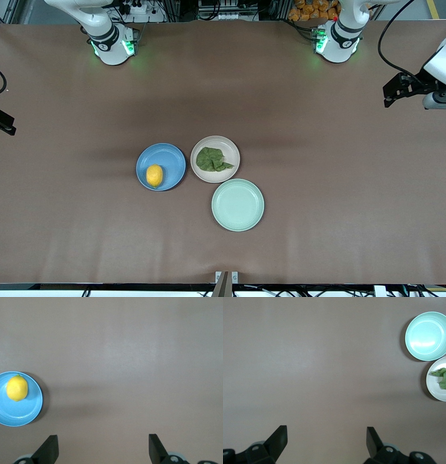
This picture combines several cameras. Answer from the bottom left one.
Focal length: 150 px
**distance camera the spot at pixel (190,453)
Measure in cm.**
62.2 centimetres.

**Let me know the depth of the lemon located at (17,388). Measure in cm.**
51.2 centimetres.

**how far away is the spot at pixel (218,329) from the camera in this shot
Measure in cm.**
58.7 centimetres.

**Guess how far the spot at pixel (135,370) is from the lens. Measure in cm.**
58.6 centimetres.

